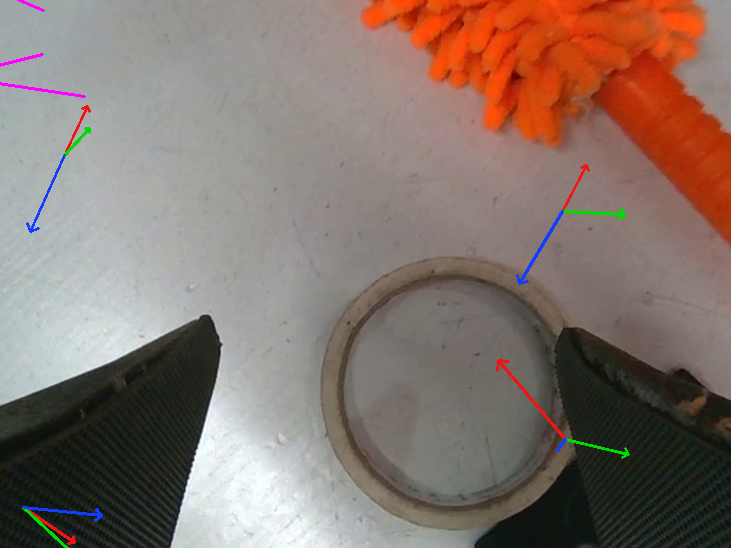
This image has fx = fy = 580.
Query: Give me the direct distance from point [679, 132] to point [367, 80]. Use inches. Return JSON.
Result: {"value_in": 4.3}
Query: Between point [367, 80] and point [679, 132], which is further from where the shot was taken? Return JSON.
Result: {"value": "point [367, 80]"}
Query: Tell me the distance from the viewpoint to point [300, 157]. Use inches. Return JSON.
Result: {"value_in": 8.3}
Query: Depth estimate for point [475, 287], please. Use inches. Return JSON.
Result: {"value_in": 8.2}
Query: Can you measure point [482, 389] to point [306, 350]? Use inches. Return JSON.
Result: {"value_in": 2.5}
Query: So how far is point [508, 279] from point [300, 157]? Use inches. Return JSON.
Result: {"value_in": 3.4}
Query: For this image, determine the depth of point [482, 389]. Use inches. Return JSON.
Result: {"value_in": 8.1}
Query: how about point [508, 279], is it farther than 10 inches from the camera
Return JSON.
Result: {"value": false}
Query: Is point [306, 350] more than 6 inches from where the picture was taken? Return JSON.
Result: {"value": true}
